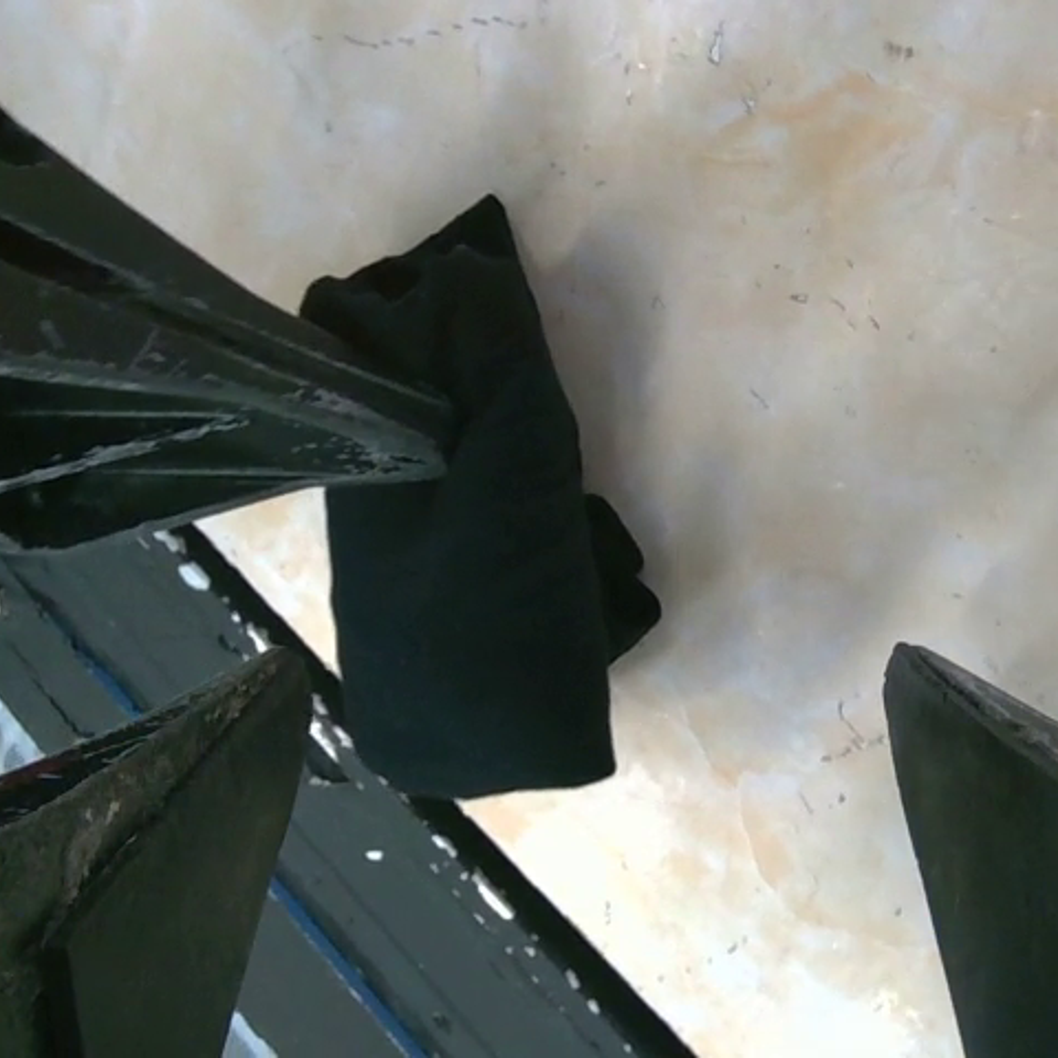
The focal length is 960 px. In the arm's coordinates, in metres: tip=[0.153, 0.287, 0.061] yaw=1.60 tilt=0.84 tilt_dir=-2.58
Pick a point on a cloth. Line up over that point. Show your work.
Cloth: pixel (490, 596)
Spot straight below the gripper: (726, 600)
Offset right in the picture ≈ -0.027 m
Offset up in the picture ≈ 0.006 m
Picture right, in the arm's axes = (cos(yaw), sin(yaw)) = (cos(1.60), sin(1.60)) = (-0.029, 1.000)
Picture up, in the arm's axes = (-sin(yaw), cos(yaw)) = (-1.000, -0.029)
Move = offset right × picture right + offset up × picture up = -0.027 × (-0.029, 1.000) + 0.006 × (-1.000, -0.029) = (-0.005, -0.027) m
Goal = tip + move = (0.153, 0.287) + (-0.005, -0.027) = (0.148, 0.260) m
Length of the move = √((-0.005)² + (-0.027)²) = 0.027 m
Lined up to begin with (within 0.02 m)? 0.027 ≥ 0.02, so no
